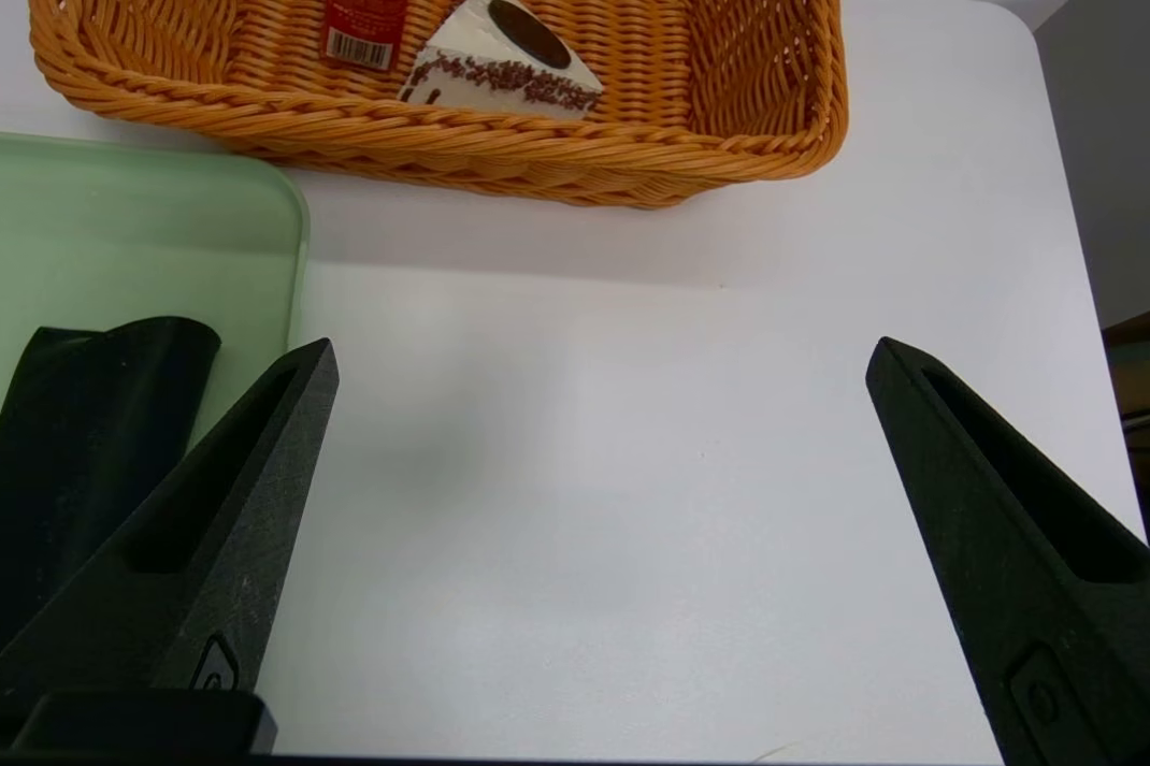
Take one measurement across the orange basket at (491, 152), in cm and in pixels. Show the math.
Real size ≈ 28.0 cm
Edges: (72, 104), (848, 104)
Apparent size = 848 - 72 = 776 px
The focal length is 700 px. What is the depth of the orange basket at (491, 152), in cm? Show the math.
Distance from the camera = focal length * real size / apparent size = 700 * 28.0 / 776 = 25.3 cm
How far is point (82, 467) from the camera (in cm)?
23.8
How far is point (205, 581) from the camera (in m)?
0.071
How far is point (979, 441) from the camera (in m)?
0.093
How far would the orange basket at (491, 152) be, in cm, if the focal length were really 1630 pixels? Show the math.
Distance from the camera = focal length * real size / apparent size = 1630 * 28.0 / 776 = 58.8 cm
